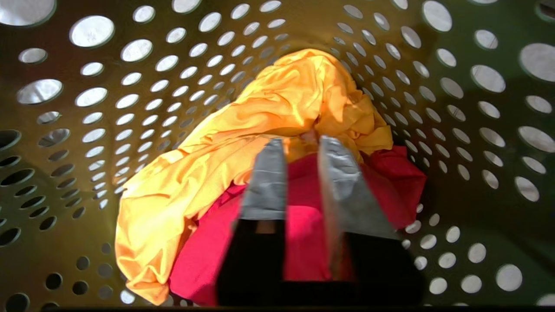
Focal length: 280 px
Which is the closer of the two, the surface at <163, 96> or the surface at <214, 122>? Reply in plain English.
Between the surface at <163, 96> and the surface at <214, 122>, the one that comes first in depth is the surface at <163, 96>.
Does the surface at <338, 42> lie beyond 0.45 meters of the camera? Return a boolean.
False
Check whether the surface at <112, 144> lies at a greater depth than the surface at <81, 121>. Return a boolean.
True
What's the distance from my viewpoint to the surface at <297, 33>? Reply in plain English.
The estimated depth of the surface at <297, 33> from the camera is 0.263 meters.
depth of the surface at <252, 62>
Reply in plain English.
The depth of the surface at <252, 62> is 0.275 meters.
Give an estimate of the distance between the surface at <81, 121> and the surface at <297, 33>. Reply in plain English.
The surface at <297, 33> lies at a distance from the surface at <81, 121> of about 0.194 meters.
